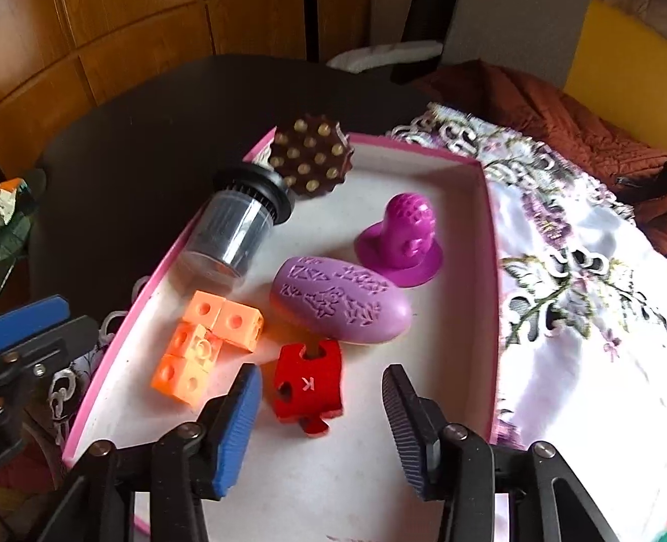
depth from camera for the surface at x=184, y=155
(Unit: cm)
Somewhere near 29.7cm.

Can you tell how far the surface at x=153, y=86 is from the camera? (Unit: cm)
The camera is 50.3cm from the surface at x=153, y=86.

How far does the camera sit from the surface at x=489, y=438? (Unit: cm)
It's roughly 10.6cm from the lens.

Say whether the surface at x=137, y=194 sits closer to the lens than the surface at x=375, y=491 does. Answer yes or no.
No.

